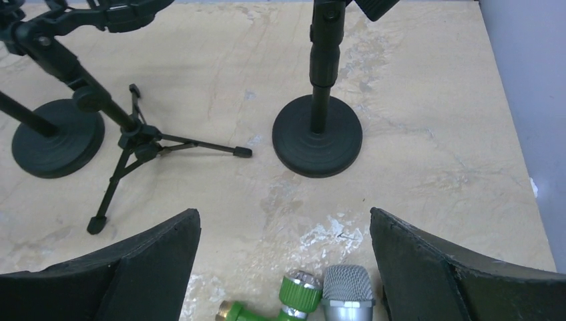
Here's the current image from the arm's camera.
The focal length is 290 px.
sensor-to-surface at <280, 216> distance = 32.6 cm
the surface at <423, 301> depth from viewpoint = 9.0 cm
estimated depth of the surface at <396, 246> = 11.2 cm
depth at the surface at <552, 47> = 34.0 cm
the surface at <367, 174> distance from viewpoint = 34.1 cm
